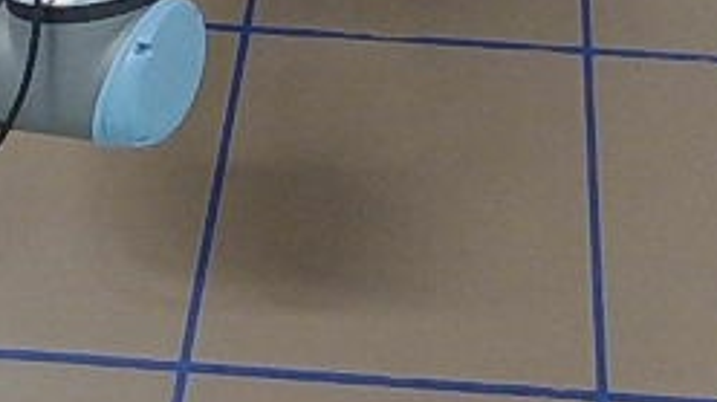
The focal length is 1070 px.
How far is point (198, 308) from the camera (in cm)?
105.7
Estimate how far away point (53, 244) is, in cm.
109.4
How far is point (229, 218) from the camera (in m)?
1.112
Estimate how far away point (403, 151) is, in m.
1.157
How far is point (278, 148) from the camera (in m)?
1.160
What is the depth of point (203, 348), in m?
1.030
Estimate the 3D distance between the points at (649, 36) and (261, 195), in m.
0.486
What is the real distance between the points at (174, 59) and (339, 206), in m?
0.378
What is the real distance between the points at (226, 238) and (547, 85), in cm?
39.7
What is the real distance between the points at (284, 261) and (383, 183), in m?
0.133
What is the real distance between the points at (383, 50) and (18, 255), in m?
0.451
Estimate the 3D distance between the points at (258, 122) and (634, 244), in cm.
42.3
